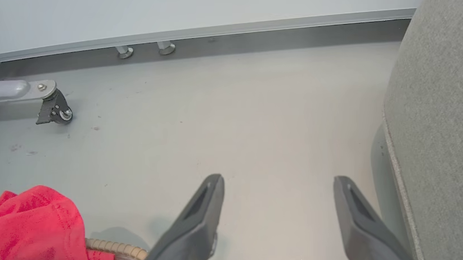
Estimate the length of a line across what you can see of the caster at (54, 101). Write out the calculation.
Actual span ~ 6.0 cm
Endpoints: (54, 90), (54, 122)
Span in pixels = 122 - 90 = 32 px
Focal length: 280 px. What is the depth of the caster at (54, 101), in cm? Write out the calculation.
Depth = focal length * actual span / span in pixels = 280 * 6.0 / 32 = 52.5 cm
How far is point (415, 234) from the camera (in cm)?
25.1
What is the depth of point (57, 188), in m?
0.476
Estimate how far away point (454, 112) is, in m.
0.179
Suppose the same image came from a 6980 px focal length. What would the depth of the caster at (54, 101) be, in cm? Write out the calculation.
Depth = focal length * actual span / span in pixels = 6980 * 6.0 / 32 = 1308.8 cm
